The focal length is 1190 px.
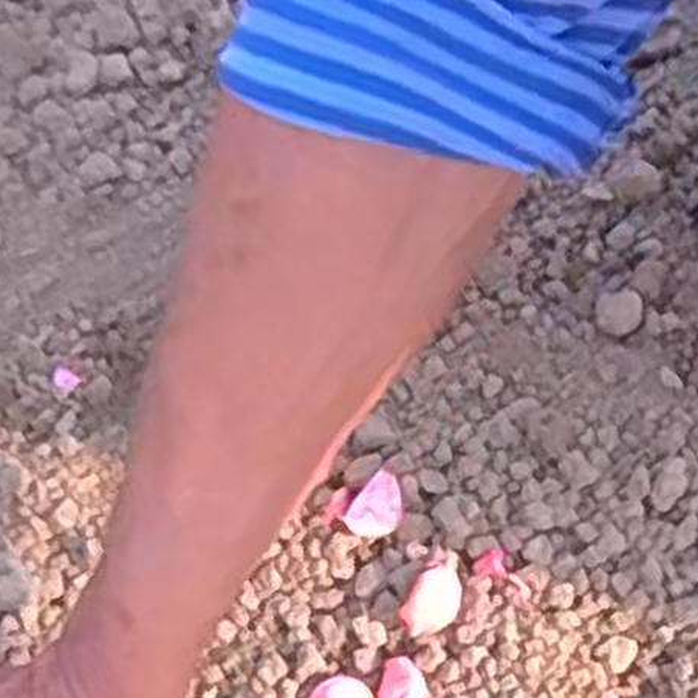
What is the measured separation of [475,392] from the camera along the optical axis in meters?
0.540

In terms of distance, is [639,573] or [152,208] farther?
[152,208]

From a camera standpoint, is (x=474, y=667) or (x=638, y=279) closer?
(x=474, y=667)

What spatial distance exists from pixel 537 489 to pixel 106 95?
288 millimetres

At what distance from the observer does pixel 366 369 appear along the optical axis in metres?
0.347

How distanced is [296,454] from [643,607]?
22.1 cm

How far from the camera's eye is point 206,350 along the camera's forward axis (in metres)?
0.338

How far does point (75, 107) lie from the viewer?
0.602m

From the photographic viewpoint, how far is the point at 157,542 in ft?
1.177

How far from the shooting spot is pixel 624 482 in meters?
0.521

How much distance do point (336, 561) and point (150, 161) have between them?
220 mm

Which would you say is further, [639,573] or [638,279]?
[638,279]

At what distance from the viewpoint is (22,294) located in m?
0.568

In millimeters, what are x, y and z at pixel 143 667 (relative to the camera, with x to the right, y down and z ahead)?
(-66, 102, 372)

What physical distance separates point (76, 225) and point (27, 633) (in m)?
0.198

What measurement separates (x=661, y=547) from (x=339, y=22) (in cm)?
30.3

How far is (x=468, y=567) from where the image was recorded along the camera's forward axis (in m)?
0.504

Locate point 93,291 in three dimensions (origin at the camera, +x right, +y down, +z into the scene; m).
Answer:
(-0.119, -0.025, 0.567)

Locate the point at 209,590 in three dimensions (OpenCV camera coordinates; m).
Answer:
(-0.044, 0.076, 0.369)

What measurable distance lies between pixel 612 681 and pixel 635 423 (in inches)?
4.62

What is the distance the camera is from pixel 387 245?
32.8cm
